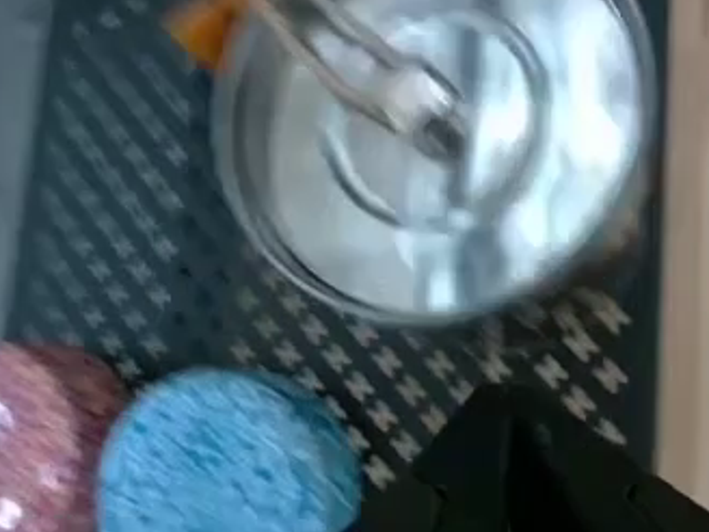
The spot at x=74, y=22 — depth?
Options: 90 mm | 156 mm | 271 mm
271 mm
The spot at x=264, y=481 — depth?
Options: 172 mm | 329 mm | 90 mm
172 mm
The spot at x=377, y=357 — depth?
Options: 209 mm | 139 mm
209 mm
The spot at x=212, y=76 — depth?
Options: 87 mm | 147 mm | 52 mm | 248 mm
248 mm
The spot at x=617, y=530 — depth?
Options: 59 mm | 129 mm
59 mm
